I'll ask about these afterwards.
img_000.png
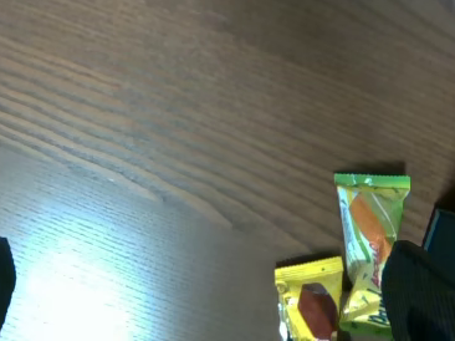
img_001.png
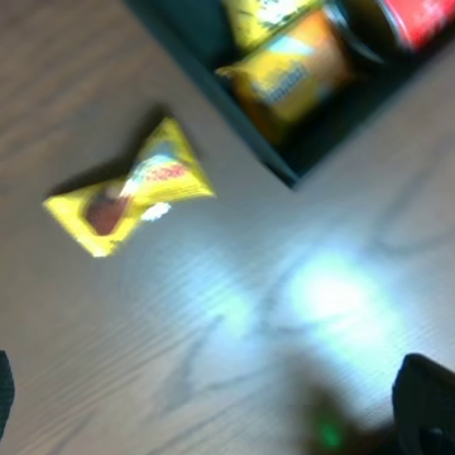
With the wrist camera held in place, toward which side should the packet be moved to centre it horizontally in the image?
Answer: right
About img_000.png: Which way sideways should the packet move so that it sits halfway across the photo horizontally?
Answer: left
